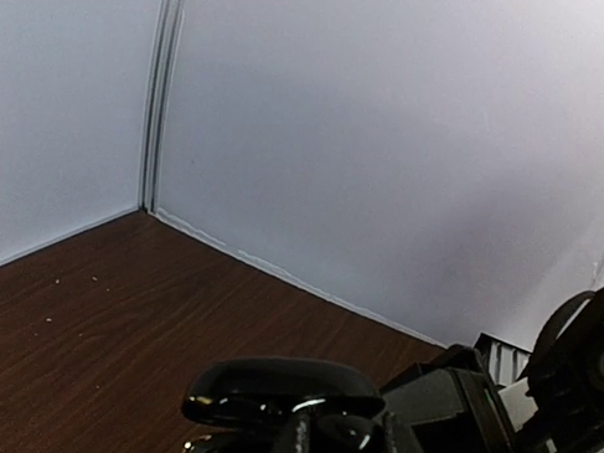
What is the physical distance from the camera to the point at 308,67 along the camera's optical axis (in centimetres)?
63.2

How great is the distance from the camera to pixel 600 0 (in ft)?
1.332

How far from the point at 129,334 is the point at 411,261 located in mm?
432

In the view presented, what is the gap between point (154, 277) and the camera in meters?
0.622

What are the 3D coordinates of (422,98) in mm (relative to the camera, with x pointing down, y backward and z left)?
(-185, -567, -172)

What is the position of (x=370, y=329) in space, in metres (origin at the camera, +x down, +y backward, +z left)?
(0.156, -0.613, -0.102)

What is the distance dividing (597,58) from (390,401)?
55.9 centimetres

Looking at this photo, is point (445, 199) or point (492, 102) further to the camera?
point (445, 199)

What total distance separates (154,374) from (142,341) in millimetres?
58

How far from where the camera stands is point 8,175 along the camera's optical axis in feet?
1.763

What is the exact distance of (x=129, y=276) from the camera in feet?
1.998

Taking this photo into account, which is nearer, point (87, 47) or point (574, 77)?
point (574, 77)

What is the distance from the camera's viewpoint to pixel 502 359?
59.0 centimetres

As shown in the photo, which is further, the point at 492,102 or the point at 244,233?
the point at 244,233

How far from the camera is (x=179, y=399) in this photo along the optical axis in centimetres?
42.7

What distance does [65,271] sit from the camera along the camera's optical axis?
578mm

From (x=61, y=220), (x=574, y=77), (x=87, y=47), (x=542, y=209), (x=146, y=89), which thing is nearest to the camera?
(x=574, y=77)

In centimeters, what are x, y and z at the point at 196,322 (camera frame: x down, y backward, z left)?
(13.0, -55.2, 14.6)

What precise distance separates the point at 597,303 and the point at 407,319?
616 mm

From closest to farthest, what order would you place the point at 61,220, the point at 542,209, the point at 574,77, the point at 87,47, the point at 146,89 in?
the point at 574,77 < the point at 542,209 < the point at 87,47 < the point at 61,220 < the point at 146,89

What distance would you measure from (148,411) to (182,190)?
506 mm

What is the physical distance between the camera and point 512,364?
1.898 ft

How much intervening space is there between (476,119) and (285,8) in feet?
1.159
